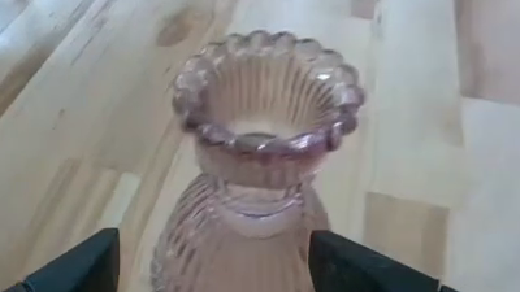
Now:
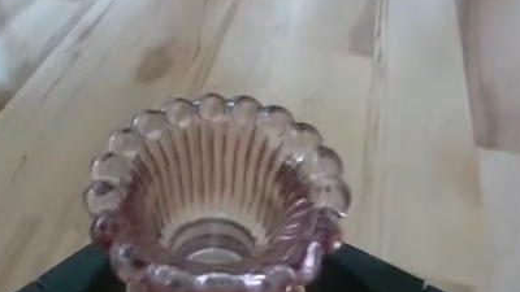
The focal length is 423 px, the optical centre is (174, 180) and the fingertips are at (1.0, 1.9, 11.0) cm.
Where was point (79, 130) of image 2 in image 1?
[109, 88]
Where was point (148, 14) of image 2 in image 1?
out of view
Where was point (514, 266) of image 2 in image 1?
[485, 191]
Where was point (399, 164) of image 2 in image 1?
[392, 111]
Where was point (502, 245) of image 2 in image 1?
[477, 175]
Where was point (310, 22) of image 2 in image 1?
out of view
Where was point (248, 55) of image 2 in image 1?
[260, 19]
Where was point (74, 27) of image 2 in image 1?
out of view
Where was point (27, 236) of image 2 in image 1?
[71, 174]
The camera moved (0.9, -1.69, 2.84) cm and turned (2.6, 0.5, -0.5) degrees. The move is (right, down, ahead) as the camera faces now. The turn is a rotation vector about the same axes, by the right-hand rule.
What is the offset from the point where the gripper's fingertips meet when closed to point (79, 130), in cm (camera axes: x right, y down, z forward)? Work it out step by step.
Match in image 1: (109, 88)
Lens distortion: small
Without the rotation = (109, 88) rotated by (-2.6, -0.5, 0.5) degrees = (107, 107)
Disparity in x = 107 − 79 = 28 px
Pixels from centre = 107 − 174 = -67 px
Depth = (focal length × move right − pixels from centre × move ahead) / disparity = (423 × 0.9 − (-67) × 2.84) / 28 = (380.7 − (-190.28)) / 28 = 570.98 / 28 = 20.4 cm
Right of the camera = (x − centre x) × depth / focal length = (79 − 174) × 20.4 / 423 = -4.6 cm
Down from the camera = (y − centre y) × depth / focal length = (130 − 180) × 20.4 / 423 = -2.4 cm
Offset = (right, down, depth) − fingertips = (-4.6, -2.4, 20.4) − (1.0, 1.9, 11.0) = (-5.6, -4.3, 9.4) cm
Would closing now pinch that exact spot? no
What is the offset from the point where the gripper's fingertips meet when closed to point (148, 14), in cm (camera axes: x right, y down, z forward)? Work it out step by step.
Match in image 1: out of view, so can't triangulate
Depth by eye ≈ 28.0 cm
Right of the camera = (x − centre x) × depth / focal length = (148 − 174) × 28.0 / 423 = -1.7 cm
Down from the camera = (y − centre y) × depth / focal length = (14 − 180) × 28.0 / 423 = -11.0 cm
Offset = (right, down, depth) − fingertips = (-1.7, -11.0, 28.0) − (1.0, 1.9, 11.0) = (-2.7, -12.9, 17.0) cm
Would closing now pinch that exact spot? no
